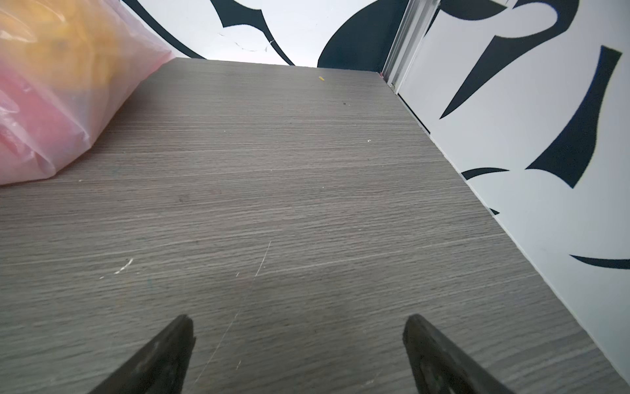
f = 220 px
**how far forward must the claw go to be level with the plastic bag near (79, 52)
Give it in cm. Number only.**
12.2

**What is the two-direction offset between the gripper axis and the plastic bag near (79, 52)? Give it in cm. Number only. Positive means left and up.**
(+16.5, +10.5)

